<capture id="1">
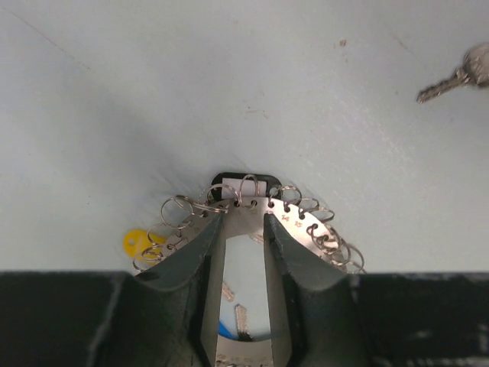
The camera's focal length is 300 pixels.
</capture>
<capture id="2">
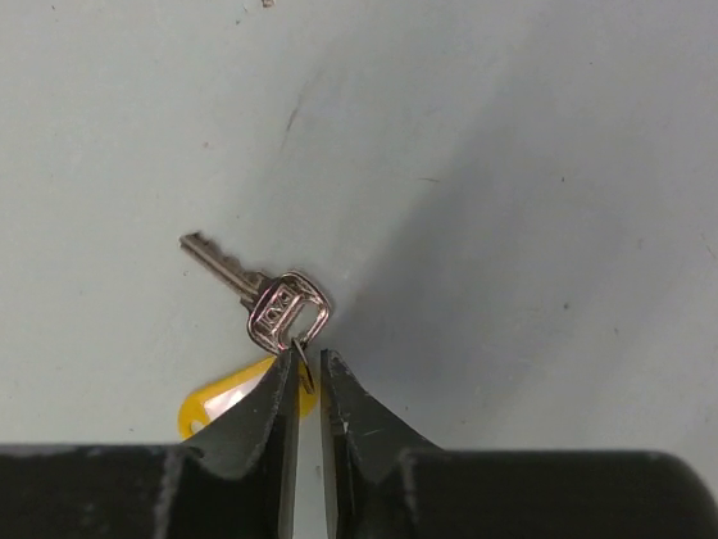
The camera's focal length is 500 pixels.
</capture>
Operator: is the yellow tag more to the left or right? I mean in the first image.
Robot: left
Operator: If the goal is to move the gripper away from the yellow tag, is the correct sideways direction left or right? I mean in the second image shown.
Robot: right
